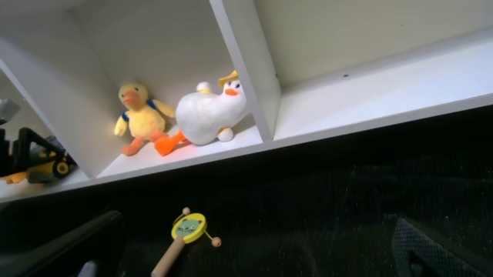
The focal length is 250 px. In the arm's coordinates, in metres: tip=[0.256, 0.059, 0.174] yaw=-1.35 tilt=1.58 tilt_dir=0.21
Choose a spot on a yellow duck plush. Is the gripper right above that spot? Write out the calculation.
Yellow duck plush: at (144, 119)
Spot straight below the gripper: below the picture
Gap right in the picture ≈ -0.214 m
Gap up in the picture ≈ 0.348 m
Picture right, in the arm's axes = (cos(yaw), sin(yaw)) = (cos(-1.35), sin(-1.35)) = (0.219, -0.976)
Picture up, in the arm's axes = (-sin(yaw), cos(yaw)) = (0.976, 0.219)
Move = gap right · picture right + gap up · picture up = -0.214 · (0.219, -0.976) + 0.348 · (0.976, 0.219) = (0.293, 0.285) m
Goal = tip + move = (0.256, 0.059) + (0.293, 0.285) = (0.549, 0.344) m
Length of the move = √(0.293² + 0.285²) = 0.409 m
Lined up (within 0.02 m)? 0.409 ≥ 0.02, so no
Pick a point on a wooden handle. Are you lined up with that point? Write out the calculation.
Wooden handle: at (166, 261)
Spot straight below the gripper: below the picture
Gap right in the picture ≈ -0.165 m
Gap up in the picture ≈ 0.129 m
Picture right, in the arm's axes = (cos(yaw), sin(yaw)) = (cos(-1.35), sin(-1.35)) = (0.219, -0.976)
Picture up, in the arm's axes = (-sin(yaw), cos(yaw)) = (0.976, 0.219)
Move = gap right · picture right + gap up · picture up = -0.165 · (0.219, -0.976) + 0.129 · (0.976, 0.219) = (0.090, 0.189) m
Goal = tip + move = (0.256, 0.059) + (0.090, 0.189) = (0.346, 0.248) m
Length of the move = √(0.090² + 0.189²) = 0.209 m
Lined up (within 0.02 m)? 0.209 ≥ 0.02, so no
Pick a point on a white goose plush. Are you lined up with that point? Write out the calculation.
White goose plush: at (209, 111)
Spot straight below the gripper: below the picture
Gap right in the picture ≈ -0.066 m
Gap up in the picture ≈ 0.248 m
Picture right, in the arm's axes = (cos(yaw), sin(yaw)) = (cos(-1.35), sin(-1.35)) = (0.219, -0.976)
Picture up, in the arm's axes = (-sin(yaw), cos(yaw)) = (0.976, 0.219)
Move = gap right · picture right + gap up · picture up = -0.066 · (0.219, -0.976) + 0.248 · (0.976, 0.219) = (0.228, 0.119) m
Goal = tip + move = (0.256, 0.059) + (0.228, 0.119) = (0.484, 0.178) m
Length of the move = √(0.228² + 0.119²) = 0.257 m
Lined up (within 0.02 m)? 0.257 ≥ 0.02, so no
